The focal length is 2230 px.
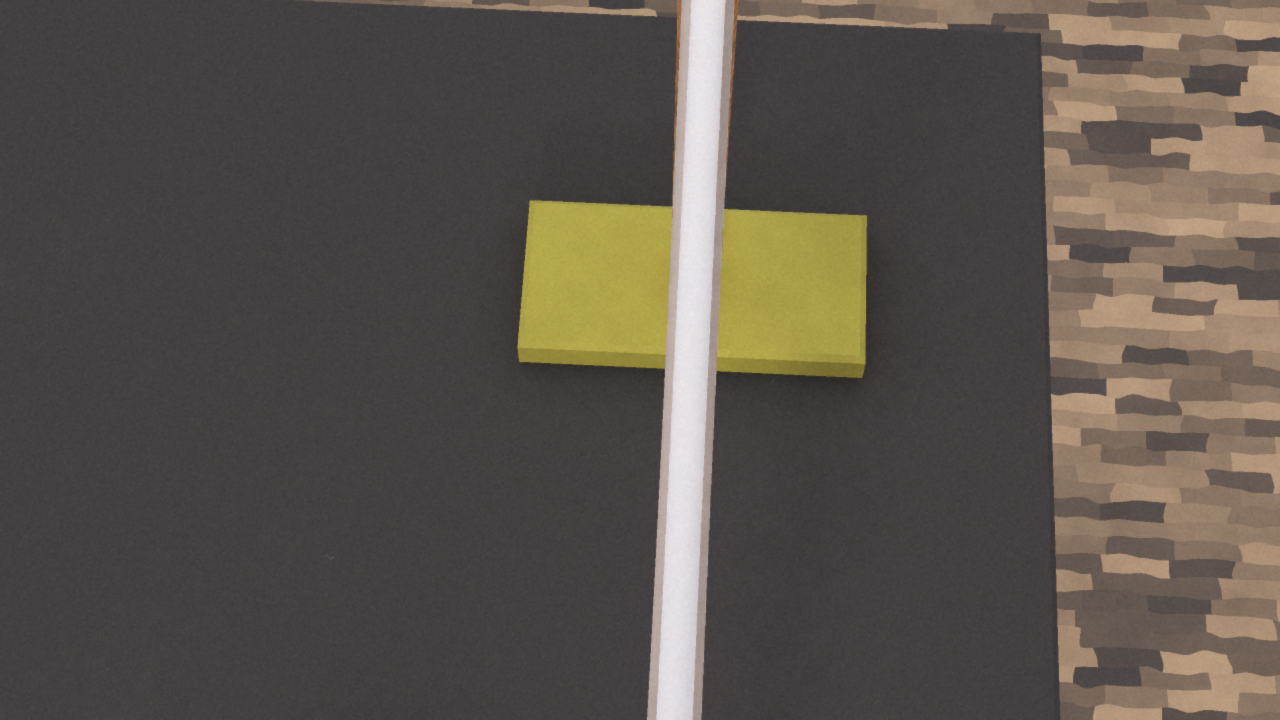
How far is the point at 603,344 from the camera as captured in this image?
733 mm

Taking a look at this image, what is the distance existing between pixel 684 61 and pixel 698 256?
7.0 cm

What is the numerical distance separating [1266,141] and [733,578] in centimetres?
107.6

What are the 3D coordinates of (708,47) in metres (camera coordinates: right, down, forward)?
(0.013, -0.059, 0.419)

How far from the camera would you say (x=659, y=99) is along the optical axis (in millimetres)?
790

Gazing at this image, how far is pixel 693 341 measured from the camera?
0.416 m

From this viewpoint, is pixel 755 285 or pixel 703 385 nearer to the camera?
pixel 703 385

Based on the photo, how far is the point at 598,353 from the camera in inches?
28.95

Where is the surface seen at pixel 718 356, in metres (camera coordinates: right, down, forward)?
(0.026, -0.001, 0.733)

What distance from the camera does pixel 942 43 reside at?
800mm

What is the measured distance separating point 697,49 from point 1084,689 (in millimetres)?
1140

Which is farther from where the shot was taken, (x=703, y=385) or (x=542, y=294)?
(x=542, y=294)

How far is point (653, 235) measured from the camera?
0.750 metres

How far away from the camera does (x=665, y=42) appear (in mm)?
800

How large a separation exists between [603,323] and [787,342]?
6.1 centimetres

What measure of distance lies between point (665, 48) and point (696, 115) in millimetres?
385

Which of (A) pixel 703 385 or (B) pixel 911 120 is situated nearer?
(A) pixel 703 385

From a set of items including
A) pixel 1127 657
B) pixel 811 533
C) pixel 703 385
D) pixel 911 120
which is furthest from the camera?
pixel 1127 657

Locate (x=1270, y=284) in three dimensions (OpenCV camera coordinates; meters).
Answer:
(0.457, -0.055, 1.617)

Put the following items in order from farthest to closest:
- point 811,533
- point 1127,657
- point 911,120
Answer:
point 1127,657 → point 911,120 → point 811,533

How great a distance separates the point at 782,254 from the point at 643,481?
0.296 feet

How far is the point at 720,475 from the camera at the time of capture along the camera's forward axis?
0.729 m

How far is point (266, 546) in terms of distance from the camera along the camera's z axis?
719mm
